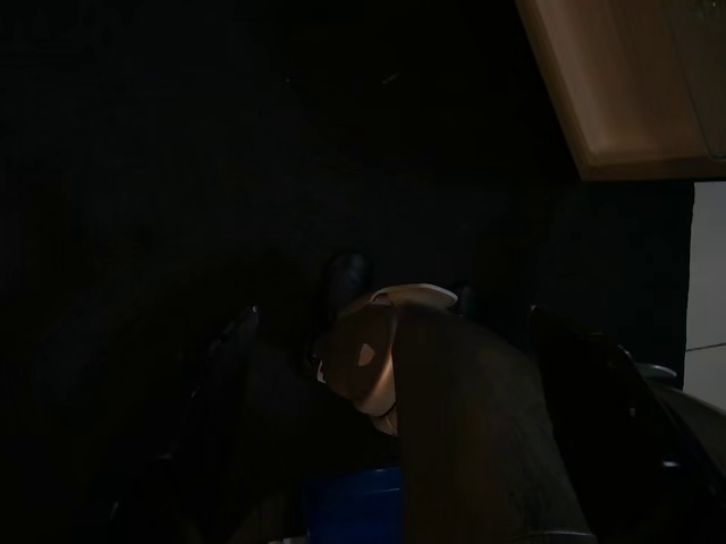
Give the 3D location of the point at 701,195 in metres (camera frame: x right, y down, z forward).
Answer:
(0.566, -0.121, 0.770)

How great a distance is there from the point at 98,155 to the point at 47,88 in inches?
3.56

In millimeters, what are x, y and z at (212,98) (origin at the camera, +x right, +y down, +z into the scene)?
(-197, -217, 585)

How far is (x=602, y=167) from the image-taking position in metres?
0.595

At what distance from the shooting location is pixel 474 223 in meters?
0.675

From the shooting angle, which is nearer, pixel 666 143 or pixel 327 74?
pixel 666 143

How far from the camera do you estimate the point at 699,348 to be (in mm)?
795

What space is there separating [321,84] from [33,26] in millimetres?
338

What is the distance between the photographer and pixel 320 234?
24.96 inches

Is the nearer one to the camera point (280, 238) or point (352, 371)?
point (352, 371)

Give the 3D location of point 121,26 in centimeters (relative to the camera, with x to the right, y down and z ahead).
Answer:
(-29.5, -29.0, 55.1)

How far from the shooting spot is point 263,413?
2.128 ft

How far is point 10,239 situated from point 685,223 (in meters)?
0.993

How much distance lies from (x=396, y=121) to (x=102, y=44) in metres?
0.374

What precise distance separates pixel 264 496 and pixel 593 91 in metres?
0.704

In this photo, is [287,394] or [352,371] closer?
[352,371]

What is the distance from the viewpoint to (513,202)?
685 millimetres

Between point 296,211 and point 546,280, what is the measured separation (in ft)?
1.298

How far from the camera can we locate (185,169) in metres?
0.591

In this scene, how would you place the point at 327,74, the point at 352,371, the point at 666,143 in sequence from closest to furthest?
1. the point at 352,371
2. the point at 666,143
3. the point at 327,74

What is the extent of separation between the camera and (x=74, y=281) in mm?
578

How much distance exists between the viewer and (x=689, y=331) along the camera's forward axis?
0.785 m

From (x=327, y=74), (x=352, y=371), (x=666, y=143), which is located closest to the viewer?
(x=352, y=371)
